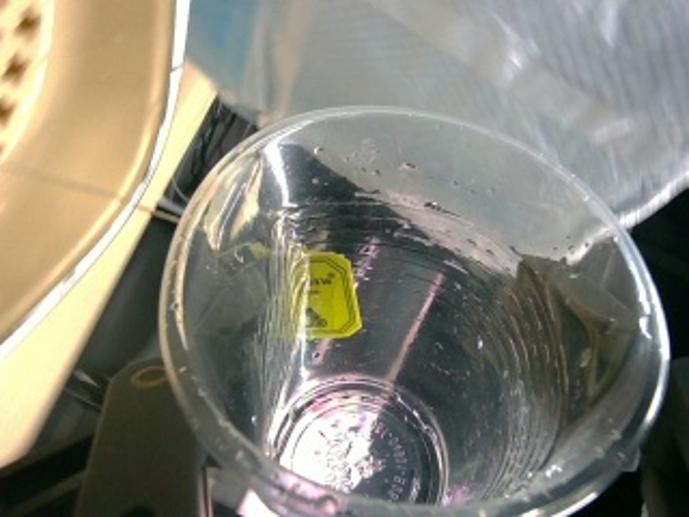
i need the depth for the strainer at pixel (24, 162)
12.9 cm
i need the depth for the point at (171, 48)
12.7 cm
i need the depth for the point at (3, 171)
12.6 cm
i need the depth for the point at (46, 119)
12.9 cm
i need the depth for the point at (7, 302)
11.9 cm
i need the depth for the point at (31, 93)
12.4 cm
